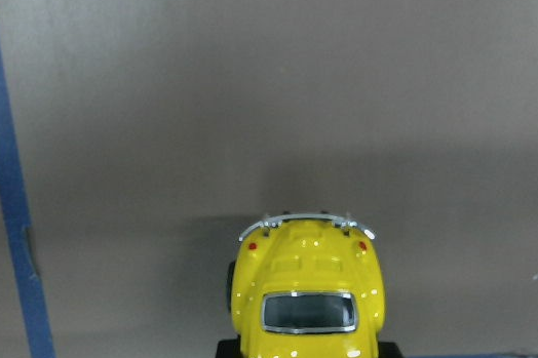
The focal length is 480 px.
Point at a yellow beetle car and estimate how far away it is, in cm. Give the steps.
Location: (305, 292)
Opposite edges: (235, 328), (380, 328)
Size in the image = 380 − 235 = 145 px
Physical size ≈ 4.2 cm
Depth = focal length × physical size ÷ size in the image = 480 × 4.2 ÷ 145 = 13.9 cm
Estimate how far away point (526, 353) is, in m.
0.187
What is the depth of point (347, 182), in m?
0.171
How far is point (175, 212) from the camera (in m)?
0.175
